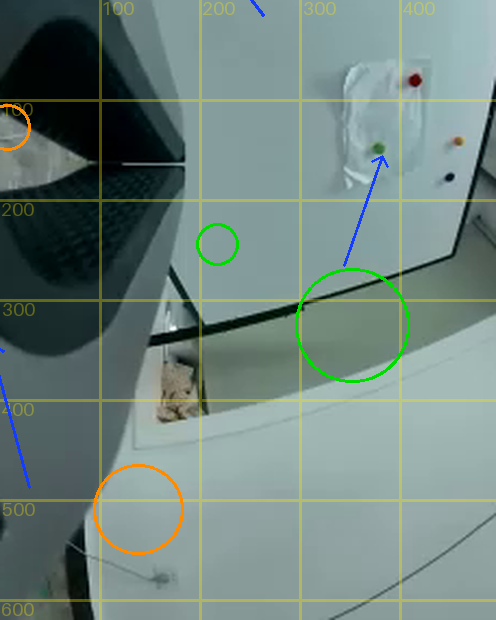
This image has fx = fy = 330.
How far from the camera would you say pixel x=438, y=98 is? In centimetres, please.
53.1

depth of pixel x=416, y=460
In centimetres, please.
133.3

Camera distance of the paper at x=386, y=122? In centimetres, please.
58.2

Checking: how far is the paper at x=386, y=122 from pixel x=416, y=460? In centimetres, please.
135.5

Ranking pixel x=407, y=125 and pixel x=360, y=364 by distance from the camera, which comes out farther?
pixel x=360, y=364

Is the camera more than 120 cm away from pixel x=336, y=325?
yes

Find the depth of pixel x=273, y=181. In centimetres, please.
69.8

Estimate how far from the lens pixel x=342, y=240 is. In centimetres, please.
89.7

